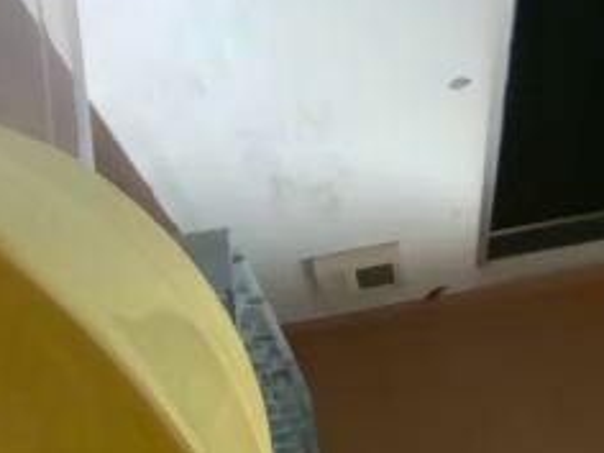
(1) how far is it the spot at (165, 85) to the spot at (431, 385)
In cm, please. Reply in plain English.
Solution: Estimated: 58.2 cm.
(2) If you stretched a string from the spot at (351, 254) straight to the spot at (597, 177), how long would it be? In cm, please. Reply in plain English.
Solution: Looks like 32.2 cm.
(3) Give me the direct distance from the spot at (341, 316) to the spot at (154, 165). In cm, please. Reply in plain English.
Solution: Roughly 45.1 cm.
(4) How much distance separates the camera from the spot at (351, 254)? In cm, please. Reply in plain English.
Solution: I'd say 111.1 cm.
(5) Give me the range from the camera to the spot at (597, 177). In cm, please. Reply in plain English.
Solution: Roughly 96.4 cm.
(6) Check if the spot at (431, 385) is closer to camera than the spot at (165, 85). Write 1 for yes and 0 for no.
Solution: 0
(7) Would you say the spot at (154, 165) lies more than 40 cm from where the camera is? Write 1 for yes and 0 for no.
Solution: 1
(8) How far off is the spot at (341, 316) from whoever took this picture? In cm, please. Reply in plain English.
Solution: Somewhere near 121.4 cm.
